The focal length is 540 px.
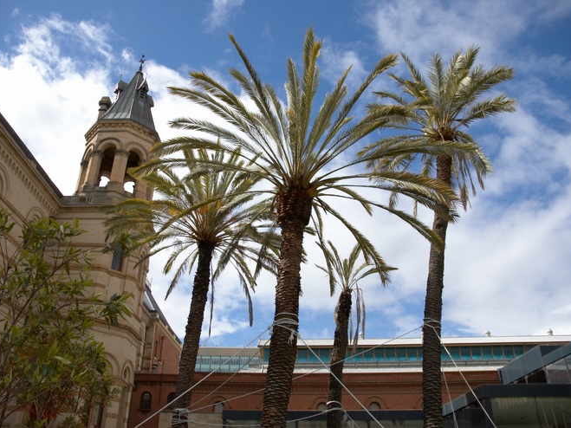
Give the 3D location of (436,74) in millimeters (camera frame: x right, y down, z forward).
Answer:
(5619, -5220, 20431)

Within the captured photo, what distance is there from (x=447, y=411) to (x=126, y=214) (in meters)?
18.8

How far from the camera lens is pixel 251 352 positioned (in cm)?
5586

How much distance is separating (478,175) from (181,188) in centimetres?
1143

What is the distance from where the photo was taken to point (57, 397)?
738 inches

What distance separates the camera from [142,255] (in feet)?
101

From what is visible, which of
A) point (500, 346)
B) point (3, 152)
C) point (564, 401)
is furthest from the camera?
point (500, 346)

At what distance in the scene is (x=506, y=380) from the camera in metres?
32.4

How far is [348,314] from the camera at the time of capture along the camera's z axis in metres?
25.5

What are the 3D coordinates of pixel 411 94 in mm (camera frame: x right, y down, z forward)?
(4895, -4681, 21333)

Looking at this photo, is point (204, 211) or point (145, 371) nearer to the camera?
point (204, 211)

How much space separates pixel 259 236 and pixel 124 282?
11.2 metres

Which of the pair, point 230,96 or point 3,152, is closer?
point 230,96

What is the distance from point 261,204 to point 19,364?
37.4 feet

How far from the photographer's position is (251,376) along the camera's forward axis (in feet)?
120

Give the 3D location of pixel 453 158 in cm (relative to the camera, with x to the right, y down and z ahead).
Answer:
(645, -215, 2105)

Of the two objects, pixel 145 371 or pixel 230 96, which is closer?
pixel 230 96

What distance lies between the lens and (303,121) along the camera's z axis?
52.7 ft

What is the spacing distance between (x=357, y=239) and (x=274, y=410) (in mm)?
6284

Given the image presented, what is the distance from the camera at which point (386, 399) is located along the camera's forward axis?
36264mm

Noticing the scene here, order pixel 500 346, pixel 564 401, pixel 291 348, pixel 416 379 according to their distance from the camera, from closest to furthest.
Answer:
pixel 291 348 < pixel 564 401 < pixel 416 379 < pixel 500 346

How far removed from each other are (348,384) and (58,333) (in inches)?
1100

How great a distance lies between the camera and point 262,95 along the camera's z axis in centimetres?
1619
